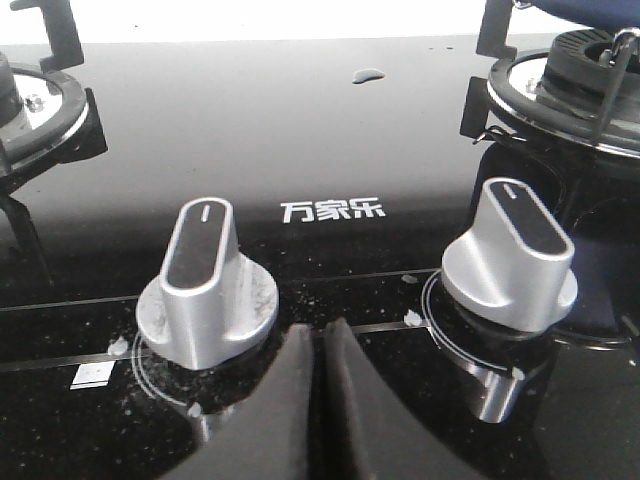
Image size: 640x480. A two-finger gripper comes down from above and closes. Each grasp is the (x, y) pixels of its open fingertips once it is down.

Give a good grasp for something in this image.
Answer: [[105, 286], [342, 355]]

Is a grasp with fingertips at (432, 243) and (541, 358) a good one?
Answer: Yes

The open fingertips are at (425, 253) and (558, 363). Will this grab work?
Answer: Yes

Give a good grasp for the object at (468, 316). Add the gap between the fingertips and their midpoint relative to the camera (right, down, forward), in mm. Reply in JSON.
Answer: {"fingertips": [[408, 266], [608, 321]], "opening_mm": 65, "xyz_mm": [62, 24, 169]}

